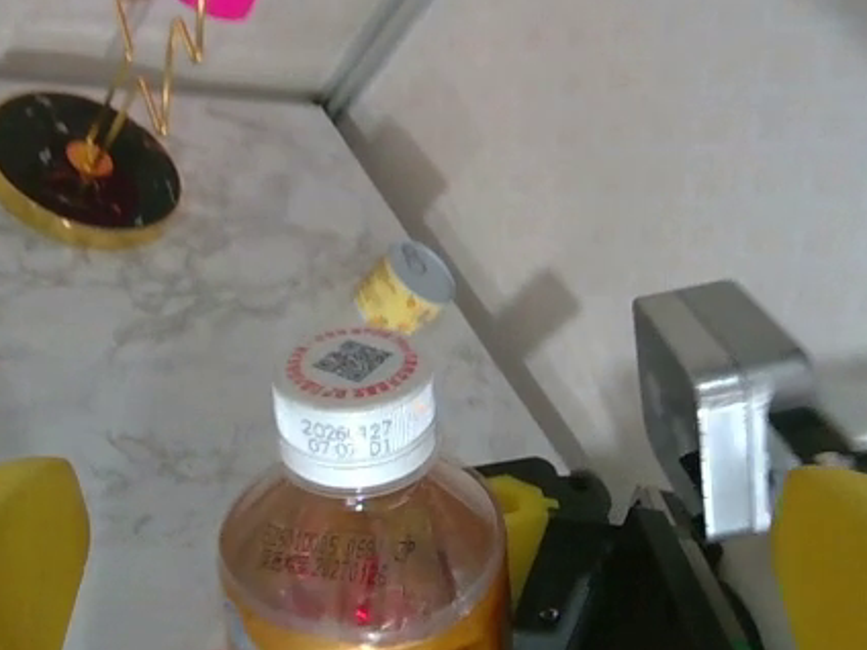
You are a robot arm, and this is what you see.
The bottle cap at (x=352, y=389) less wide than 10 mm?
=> No.
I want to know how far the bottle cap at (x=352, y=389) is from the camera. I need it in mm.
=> 141 mm.
